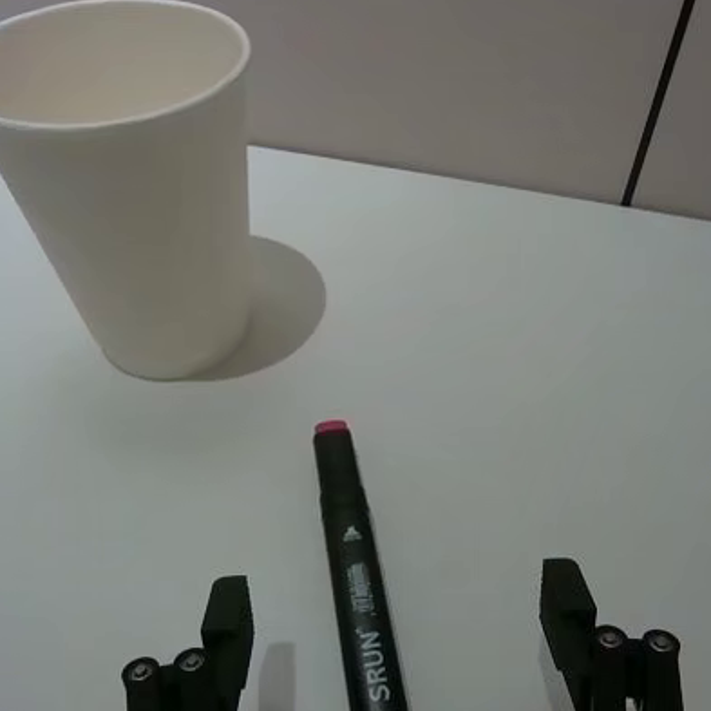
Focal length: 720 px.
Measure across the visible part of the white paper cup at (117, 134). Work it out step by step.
Actual size: about 13.5 cm
Edges: (77, 3), (192, 378)
Size in the image = sqrt((192 - 77)^2 + (378 - 3)^2) = 392 px
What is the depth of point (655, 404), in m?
0.269
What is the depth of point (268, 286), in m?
0.313
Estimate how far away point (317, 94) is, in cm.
35.5
